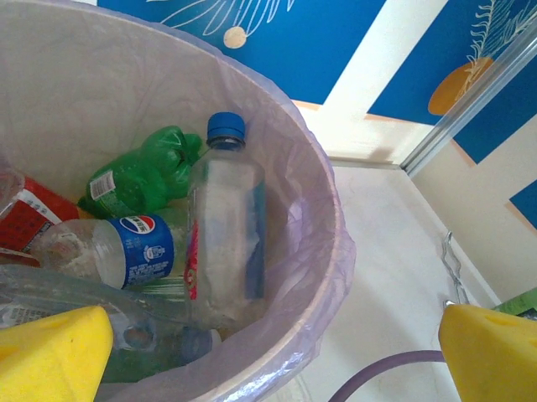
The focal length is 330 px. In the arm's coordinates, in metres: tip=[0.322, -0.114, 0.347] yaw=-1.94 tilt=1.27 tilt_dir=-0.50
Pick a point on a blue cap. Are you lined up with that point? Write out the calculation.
Blue cap: at (224, 123)
Where the gripper would land if lowered vertically: (230, 368)
Error right in the picture ≈ -0.017 m
Error up in the picture ≈ 0.184 m
Picture right, in the arm's axes = (cos(yaw), sin(yaw)) = (cos(-1.94), sin(-1.94)) = (-0.361, -0.933)
Picture up, in the arm's axes = (-sin(yaw), cos(yaw)) = (0.933, -0.361)
Move = error right × picture right + error up × picture up = -0.017 × (-0.361, -0.933) + 0.184 × (0.933, -0.361) = (0.178, -0.051) m
New position = tip + move = (0.322, -0.114) + (0.178, -0.051) = (0.500, -0.165) m
Length of the move = √(0.178² + (-0.051)²) = 0.185 m
Lined up (within 0.02 m)? 0.185 ≥ 0.02, so no
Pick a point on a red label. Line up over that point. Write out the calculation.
Red label: at (190, 268)
Where the gripper would land if lowered vertically: (230, 368)
Error right in the picture ≈ -0.014 m
Error up in the picture ≈ 0.083 m
Picture right, in the arm's axes = (cos(yaw), sin(yaw)) = (cos(-1.94), sin(-1.94)) = (-0.361, -0.933)
Picture up, in the arm's axes = (-sin(yaw), cos(yaw)) = (0.933, -0.361)
Move = error right × picture right + error up × picture up = -0.014 × (-0.361, -0.933) + 0.083 × (0.933, -0.361) = (0.082, -0.017) m
New position = tip + move = (0.322, -0.114) + (0.082, -0.017) = (0.404, -0.131) m
Length of the move = √(0.082² + (-0.017)²) = 0.084 m
Lined up to begin with (within 0.02 m)? 0.084 ≥ 0.02, so no
